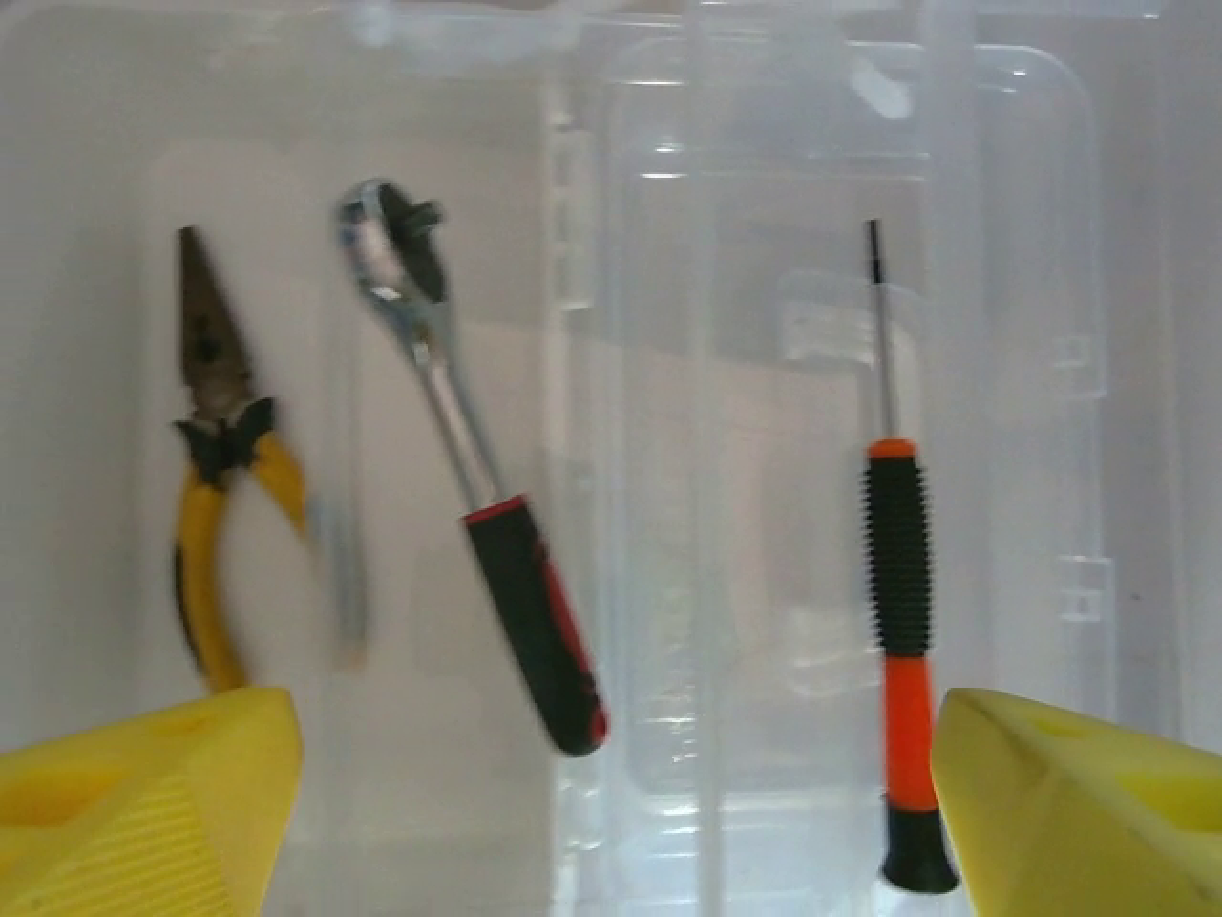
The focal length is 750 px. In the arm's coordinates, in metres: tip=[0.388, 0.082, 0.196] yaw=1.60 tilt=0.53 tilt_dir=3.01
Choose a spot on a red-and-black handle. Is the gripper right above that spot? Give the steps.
Red-and-black handle: at (510, 549)
Spot straight below the gripper: (581, 616)
Error right in the picture ≈ -0.018 m
Error up in the picture ≈ 0.017 m
Picture right, in the arm's axes = (cos(yaw), sin(yaw)) = (cos(1.60), sin(1.60)) = (-0.029, 1.000)
Picture up, in the arm's axes = (-sin(yaw), cos(yaw)) = (-1.000, -0.029)
Move = error right × picture right + error up × picture up = -0.018 × (-0.029, 1.000) + 0.017 × (-1.000, -0.029) = (-0.016, -0.018) m
New position = tip + move = (0.388, 0.082) + (-0.016, -0.018) = (0.372, 0.064) m
Distance to move = √((-0.016)² + (-0.018)²) = 0.024 m
Lined up (within 0.02 m)? 0.024 ≥ 0.02, so no
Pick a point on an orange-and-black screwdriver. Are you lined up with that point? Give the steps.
Orange-and-black screwdriver: at (898, 514)
Spot straight below the gripper: (581, 616)
Error right in the picture ≈ 0.066 m
Error up in the picture ≈ 0.026 m
Picture right, in the arm's axes = (cos(yaw), sin(yaw)) = (cos(1.60), sin(1.60)) = (-0.029, 1.000)
Picture up, in the arm's axes = (-sin(yaw), cos(yaw)) = (-1.000, -0.029)
Move = error right × picture right + error up × picture up = 0.066 × (-0.029, 1.000) + 0.026 × (-1.000, -0.029) = (-0.028, 0.065) m
New position = tip + move = (0.388, 0.082) + (-0.028, 0.065) = (0.360, 0.147) m
Distance to move = √((-0.028)² + 0.065²) = 0.071 m
Lined up (within 0.02 m)? 0.071 ≥ 0.02, so no
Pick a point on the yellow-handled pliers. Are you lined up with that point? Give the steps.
Yellow-handled pliers: at (231, 425)
Spot straight below the gripper: (581, 616)
Error right in the picture ≈ -0.114 m
Error up in the picture ≈ 0.053 m
Picture right, in the arm's axes = (cos(yaw), sin(yaw)) = (cos(1.60), sin(1.60)) = (-0.029, 1.000)
Picture up, in the arm's axes = (-sin(yaw), cos(yaw)) = (-1.000, -0.029)
Move = error right × picture right + error up × picture up = -0.114 × (-0.029, 1.000) + 0.053 × (-1.000, -0.029) = (-0.050, -0.116) m
New position = tip + move = (0.388, 0.082) + (-0.050, -0.116) = (0.338, -0.034) m
Distance to move = √((-0.050)² + (-0.116)²) = 0.126 m
Lined up (within 0.02 m)? 0.126 ≥ 0.02, so no
